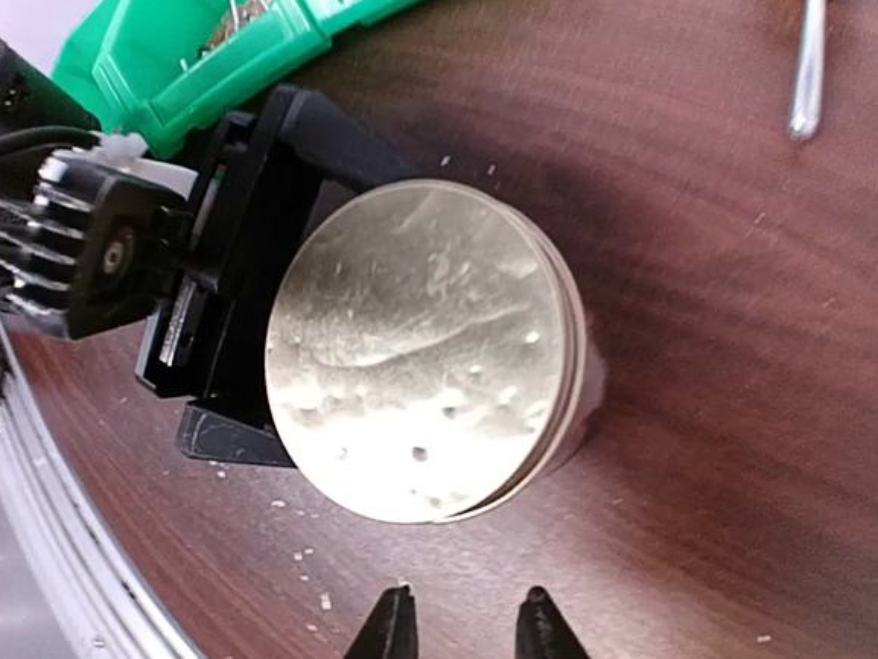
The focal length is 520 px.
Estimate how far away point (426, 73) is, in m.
0.218
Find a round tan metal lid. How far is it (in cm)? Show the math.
Pixel: (416, 340)
Opposite edges: (352, 510), (479, 192)
Apparent size = √((479 - 352)² + (510 - 192)²) = 342 px
Physical size ≈ 7.9 cm
Depth = focal length · physical size / apparent size = 520 · 7.9 / 342 = 12.0 cm
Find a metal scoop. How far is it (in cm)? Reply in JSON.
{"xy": [805, 111], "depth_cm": 13.4}
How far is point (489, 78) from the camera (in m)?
0.203
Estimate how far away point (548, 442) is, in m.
0.104
